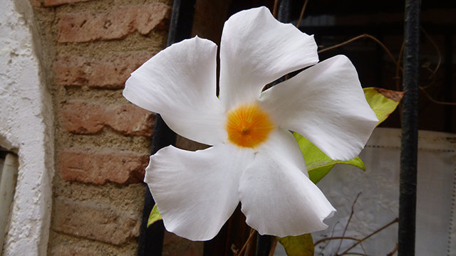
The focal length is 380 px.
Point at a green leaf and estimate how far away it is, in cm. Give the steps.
Position in the image: (320, 159)
Edges: (293, 135), (365, 170)
Size in pixels = √((365 - 293)² + (170 - 135)²) = 80 px
True size ≈ 3.1 cm
Distance from the camera = focal length × true size / size in pixels = 380 × 3.1 / 80 = 14.7 cm
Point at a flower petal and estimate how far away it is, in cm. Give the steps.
Position in the image: (324, 108)
Edges: (280, 84), (371, 132)
Size in pixels = √((371 - 280)² + (132 - 84)²) = 103 px
True size ≈ 3.4 cm
Distance from the camera = focal length × true size / size in pixels = 380 × 3.4 / 103 = 12.5 cm
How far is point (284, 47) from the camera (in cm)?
12.2
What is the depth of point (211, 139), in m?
0.13
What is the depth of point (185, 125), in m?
0.13
